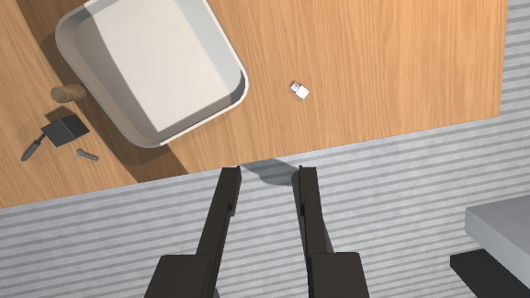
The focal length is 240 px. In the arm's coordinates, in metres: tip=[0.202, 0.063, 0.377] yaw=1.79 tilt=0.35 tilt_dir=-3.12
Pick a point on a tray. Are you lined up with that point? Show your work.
Tray: at (154, 55)
Where the gripper would land: (270, 94)
Error right in the picture ≈ -0.176 m
Error up in the picture ≈ 0.064 m
Picture right, in the arm's axes = (cos(yaw), sin(yaw)) = (cos(1.79), sin(1.79)) = (-0.217, 0.976)
Picture up, in the arm's axes = (-sin(yaw), cos(yaw)) = (-0.976, -0.217)
Move = error right · picture right + error up · picture up = -0.176 · (-0.217, 0.976) + 0.064 · (-0.976, -0.217) = (-0.024, -0.186) m
Goal = tip + move = (0.202, 0.063) + (-0.024, -0.186) = (0.178, -0.123) m
Distance to move = √((-0.024)² + (-0.186)²) = 0.188 m
Lined up (within 0.02 m)? 0.188 ≥ 0.02, so no
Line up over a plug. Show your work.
Plug: at (299, 90)
Where the gripper would land: (270, 94)
Error right in the picture ≈ 0.050 m
Error up in the picture ≈ 0.007 m
Picture right, in the arm's axes = (cos(yaw), sin(yaw)) = (cos(1.79), sin(1.79)) = (-0.217, 0.976)
Picture up, in the arm's axes = (-sin(yaw), cos(yaw)) = (-0.976, -0.217)
Move = error right · picture right + error up · picture up = 0.050 · (-0.217, 0.976) + 0.007 · (-0.976, -0.217) = (-0.018, 0.047) m
Goal = tip + move = (0.202, 0.063) + (-0.018, 0.047) = (0.184, 0.110) m
Distance to move = √((-0.018)² + 0.047²) = 0.050 m
Lined up before moving (within 0.02 m)? 0.050 ≥ 0.02, so no
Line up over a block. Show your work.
Block: at (65, 130)
Where the gripper would land: (270, 94)
Error right in the picture ≈ -0.306 m
Error up in the picture ≈ -0.045 m
Picture right, in the arm's axes = (cos(yaw), sin(yaw)) = (cos(1.79), sin(1.79)) = (-0.217, 0.976)
Picture up, in the arm's axes = (-sin(yaw), cos(yaw)) = (-0.976, -0.217)
Move = error right · picture right + error up · picture up = -0.306 · (-0.217, 0.976) + (-0.045) · (-0.976, -0.217) = (0.110, -0.289) m
Goal = tip + move = (0.202, 0.063) + (0.110, -0.289) = (0.312, -0.226) m
Distance to move = √(0.110² + (-0.289)²) = 0.309 m
Lined up before moving (within 0.02 m)? 0.309 ≥ 0.02, so no
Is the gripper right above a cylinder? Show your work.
Cylinder: at (70, 93)
Where the gripper would land: (270, 94)
Error right in the picture ≈ -0.271 m
Error up in the picture ≈ 0.013 m
Picture right, in the arm's axes = (cos(yaw), sin(yaw)) = (cos(1.79), sin(1.79)) = (-0.217, 0.976)
Picture up, in the arm's axes = (-sin(yaw), cos(yaw)) = (-0.976, -0.217)
Move = error right · picture right + error up · picture up = -0.271 · (-0.217, 0.976) + 0.013 · (-0.976, -0.217) = (0.046, -0.267) m
Goal = tip + move = (0.202, 0.063) + (0.046, -0.267) = (0.248, -0.204) m
Distance to move = √(0.046² + (-0.267)²) = 0.271 m
Lined up (within 0.02 m)? 0.271 ≥ 0.02, so no
